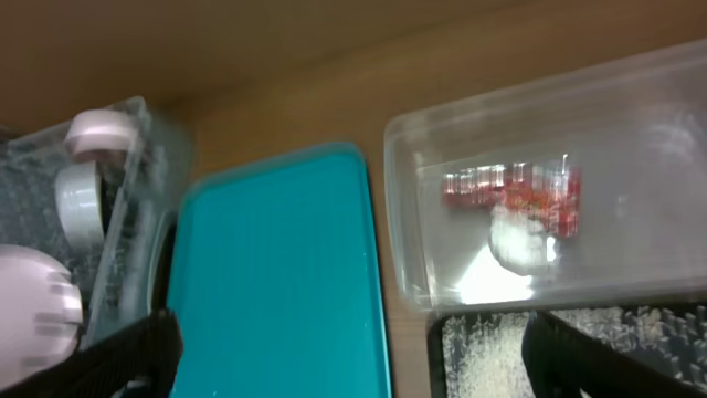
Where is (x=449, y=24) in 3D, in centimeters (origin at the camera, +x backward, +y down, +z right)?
(-52.4, -25.3, 14.5)

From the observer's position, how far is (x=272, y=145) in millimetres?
572

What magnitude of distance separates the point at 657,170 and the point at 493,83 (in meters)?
0.209

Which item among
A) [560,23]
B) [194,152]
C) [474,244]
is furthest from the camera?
[194,152]

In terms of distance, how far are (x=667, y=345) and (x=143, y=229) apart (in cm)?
60.2

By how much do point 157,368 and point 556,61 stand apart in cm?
52.8

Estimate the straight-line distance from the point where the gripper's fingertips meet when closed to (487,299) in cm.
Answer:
31.5

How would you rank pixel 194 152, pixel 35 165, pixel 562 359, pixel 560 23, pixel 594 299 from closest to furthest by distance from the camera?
pixel 562 359, pixel 594 299, pixel 560 23, pixel 194 152, pixel 35 165

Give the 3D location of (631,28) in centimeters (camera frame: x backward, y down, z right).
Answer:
(-43.6, -20.8, 34.5)

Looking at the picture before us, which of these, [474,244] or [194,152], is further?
[194,152]

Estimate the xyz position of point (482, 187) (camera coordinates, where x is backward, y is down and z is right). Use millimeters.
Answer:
(-382, -11, 140)

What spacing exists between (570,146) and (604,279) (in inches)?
5.72

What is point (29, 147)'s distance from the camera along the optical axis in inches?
25.93

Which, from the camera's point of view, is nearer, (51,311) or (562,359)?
(562,359)

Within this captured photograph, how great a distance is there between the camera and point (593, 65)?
17.08 inches

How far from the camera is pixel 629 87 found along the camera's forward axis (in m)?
0.325

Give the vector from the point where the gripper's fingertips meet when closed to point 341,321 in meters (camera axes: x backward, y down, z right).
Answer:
(-0.318, 0.107, -0.010)

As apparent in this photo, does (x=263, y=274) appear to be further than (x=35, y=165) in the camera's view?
No

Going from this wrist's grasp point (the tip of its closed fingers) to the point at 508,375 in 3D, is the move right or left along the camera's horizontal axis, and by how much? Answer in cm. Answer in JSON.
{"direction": "right", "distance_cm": 14.9}

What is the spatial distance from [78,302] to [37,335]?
0.057 metres

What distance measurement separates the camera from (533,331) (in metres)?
0.091

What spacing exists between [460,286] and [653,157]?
0.783 ft

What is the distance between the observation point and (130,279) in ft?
1.544

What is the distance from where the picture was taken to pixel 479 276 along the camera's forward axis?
37.9 cm

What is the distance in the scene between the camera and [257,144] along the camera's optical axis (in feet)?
1.923

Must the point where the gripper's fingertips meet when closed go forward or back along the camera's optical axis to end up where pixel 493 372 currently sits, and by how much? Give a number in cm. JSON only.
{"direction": "forward", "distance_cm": 24.4}

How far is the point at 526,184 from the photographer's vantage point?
0.364 meters
